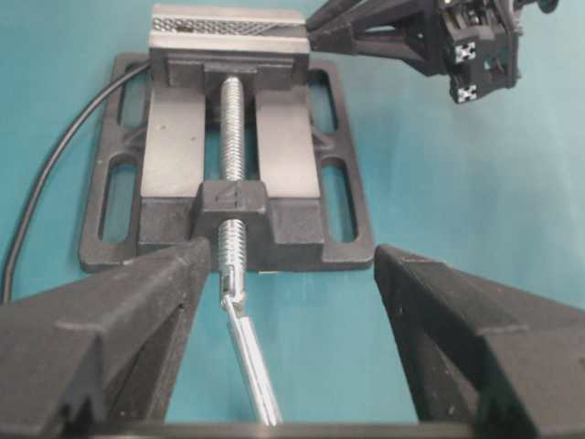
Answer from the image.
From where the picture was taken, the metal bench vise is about 38.5 centimeters away.
